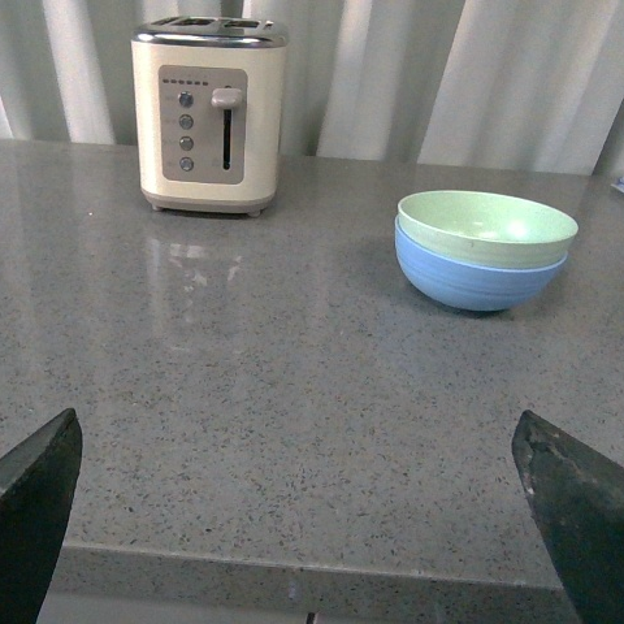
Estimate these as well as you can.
The side offset from the fingertips to the blue bowl @ (454,282) works out to one hundred forty-eight millimetres to the right.
The Euclidean distance from the gripper fingertips to the green bowl @ (468,239) is three hundred seven millimetres.
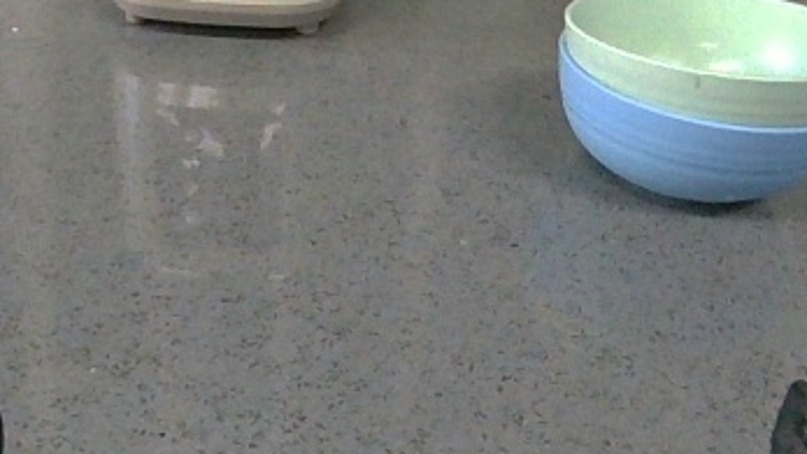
The side offset from the fingertips to the green bowl @ (775,47) works out to two hundred twenty-six millimetres to the right.
The Euclidean distance from the gripper fingertips to the blue bowl @ (673,157) is three hundred twenty-four millimetres.
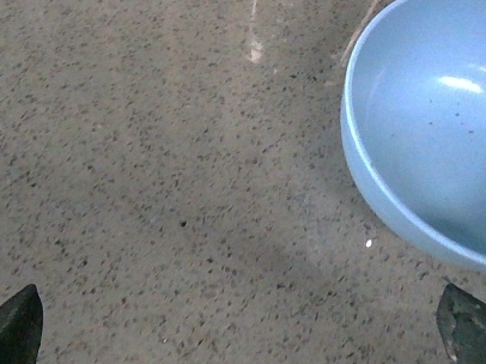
The side offset from the fingertips to the blue bowl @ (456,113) works out to one hundred thirty-three millimetres to the right.
